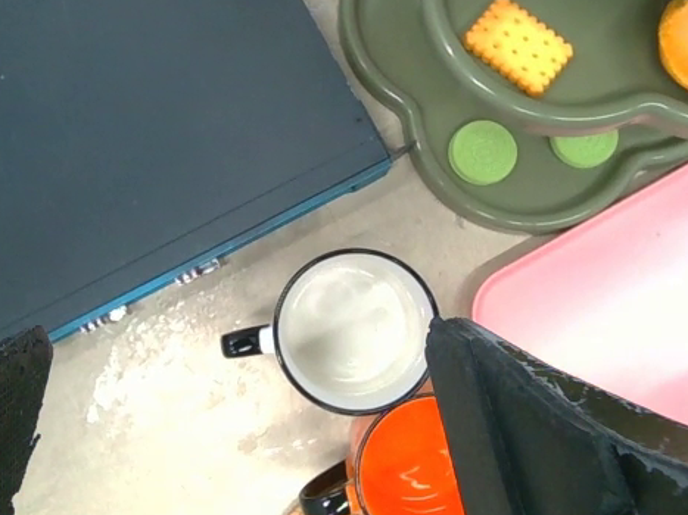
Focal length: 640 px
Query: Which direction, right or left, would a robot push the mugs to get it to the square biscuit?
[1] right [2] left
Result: [1]
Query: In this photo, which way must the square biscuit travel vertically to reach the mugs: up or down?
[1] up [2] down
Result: [2]
